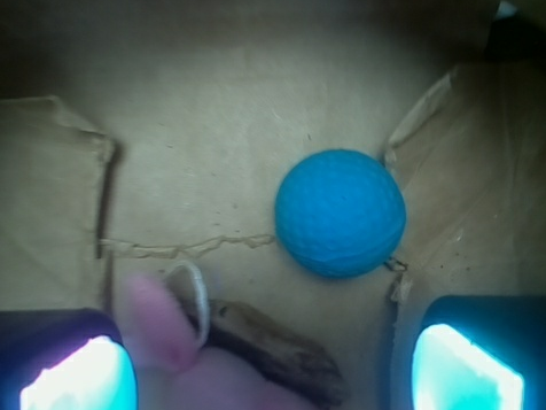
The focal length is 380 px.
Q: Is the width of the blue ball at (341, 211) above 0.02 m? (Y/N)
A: Y.
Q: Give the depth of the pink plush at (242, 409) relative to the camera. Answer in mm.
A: 105 mm.
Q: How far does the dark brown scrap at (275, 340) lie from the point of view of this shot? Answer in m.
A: 0.12 m.
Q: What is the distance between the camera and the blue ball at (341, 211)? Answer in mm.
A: 109 mm.
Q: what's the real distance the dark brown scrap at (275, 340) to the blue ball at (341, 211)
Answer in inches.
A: 2 in.
